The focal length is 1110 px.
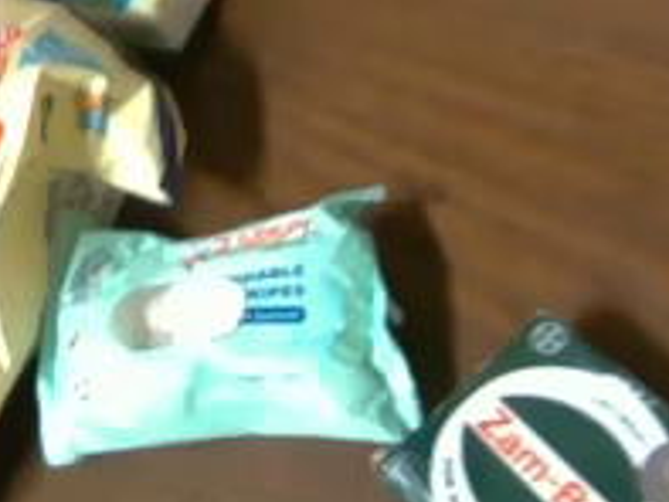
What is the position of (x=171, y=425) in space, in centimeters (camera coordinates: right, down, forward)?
(-4.9, 5.2, 32.7)

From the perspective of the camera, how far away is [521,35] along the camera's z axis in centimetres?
36.1

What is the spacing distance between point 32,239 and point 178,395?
6.8 cm

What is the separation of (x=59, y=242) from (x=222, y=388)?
7.7 centimetres

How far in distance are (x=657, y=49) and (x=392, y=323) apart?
0.367 feet

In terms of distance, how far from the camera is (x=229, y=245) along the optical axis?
0.33m

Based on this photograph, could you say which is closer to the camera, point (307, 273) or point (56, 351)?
point (307, 273)

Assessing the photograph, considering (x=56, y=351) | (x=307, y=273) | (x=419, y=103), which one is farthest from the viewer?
(x=419, y=103)

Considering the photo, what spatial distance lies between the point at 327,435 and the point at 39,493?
10.1cm

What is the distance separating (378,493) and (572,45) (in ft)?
0.48

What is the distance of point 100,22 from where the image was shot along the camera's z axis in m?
0.39

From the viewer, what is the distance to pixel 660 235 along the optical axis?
0.32m

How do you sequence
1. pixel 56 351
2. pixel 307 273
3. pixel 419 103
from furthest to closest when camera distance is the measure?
1. pixel 419 103
2. pixel 56 351
3. pixel 307 273

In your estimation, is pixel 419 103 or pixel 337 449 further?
pixel 419 103

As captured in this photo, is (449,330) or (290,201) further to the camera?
(290,201)

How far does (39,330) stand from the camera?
344mm

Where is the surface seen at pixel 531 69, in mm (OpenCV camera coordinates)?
(58, -56, 355)

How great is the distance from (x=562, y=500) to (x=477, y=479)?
2.0cm

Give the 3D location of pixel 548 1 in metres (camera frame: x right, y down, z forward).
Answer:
(0.064, -0.078, 0.362)

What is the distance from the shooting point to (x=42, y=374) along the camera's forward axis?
1.115ft

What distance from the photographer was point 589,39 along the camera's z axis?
13.85 inches

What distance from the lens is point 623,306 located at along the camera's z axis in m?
0.31

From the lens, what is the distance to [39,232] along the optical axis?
1.109 feet
